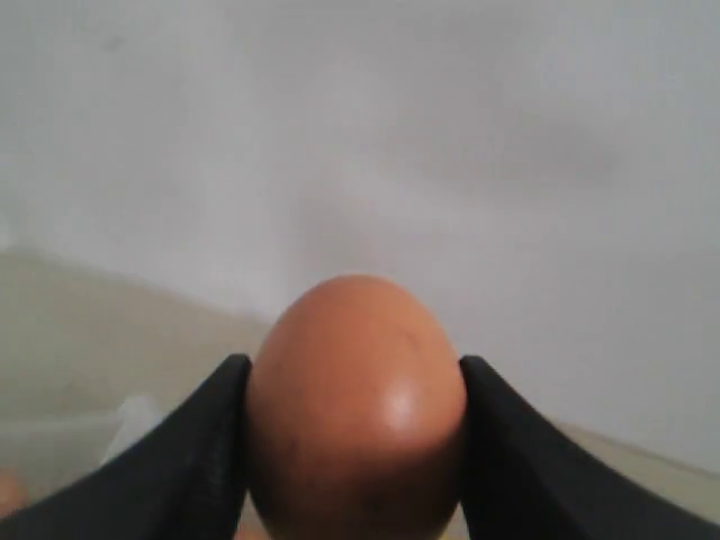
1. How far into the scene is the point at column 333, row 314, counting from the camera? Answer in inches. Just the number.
3.9
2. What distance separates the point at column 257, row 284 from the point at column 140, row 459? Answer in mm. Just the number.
518
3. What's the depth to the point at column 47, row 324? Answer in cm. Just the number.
67.6
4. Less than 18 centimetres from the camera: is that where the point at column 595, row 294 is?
no
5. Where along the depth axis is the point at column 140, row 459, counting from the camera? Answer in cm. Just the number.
7.7
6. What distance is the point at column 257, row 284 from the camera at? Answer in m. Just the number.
0.589
